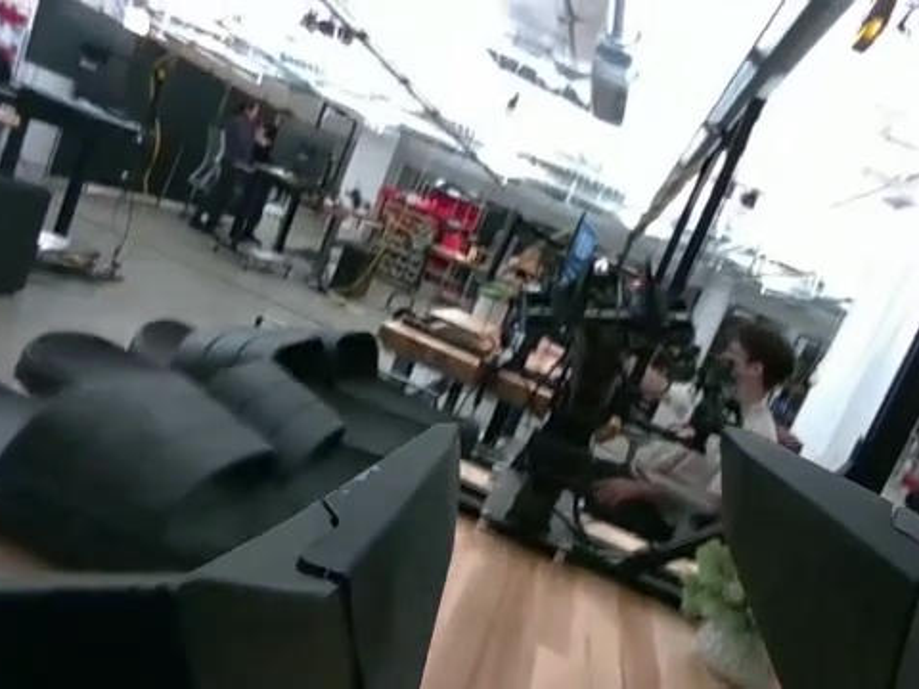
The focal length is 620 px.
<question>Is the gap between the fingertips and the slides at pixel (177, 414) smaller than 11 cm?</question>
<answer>Nope.</answer>
